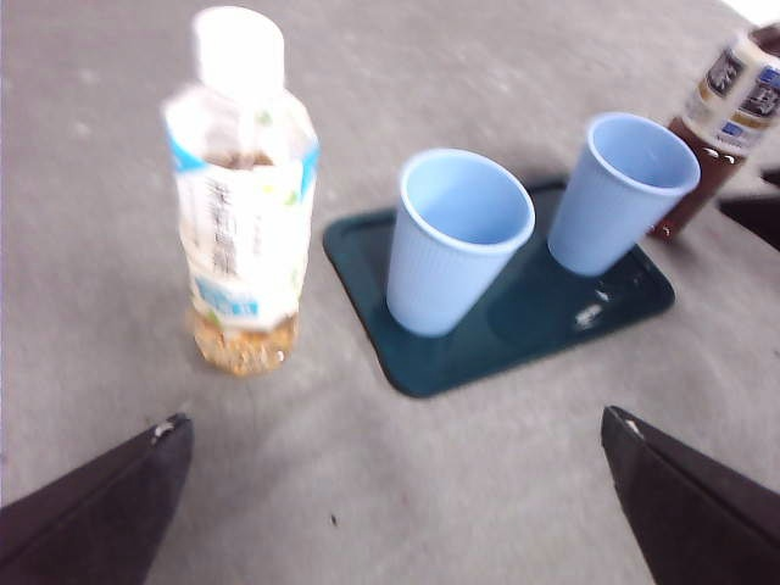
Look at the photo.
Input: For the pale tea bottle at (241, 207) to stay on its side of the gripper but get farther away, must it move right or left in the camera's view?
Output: left
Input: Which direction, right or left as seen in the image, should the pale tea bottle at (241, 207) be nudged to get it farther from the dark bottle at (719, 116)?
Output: left
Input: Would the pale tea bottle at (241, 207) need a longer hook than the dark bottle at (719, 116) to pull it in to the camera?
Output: no
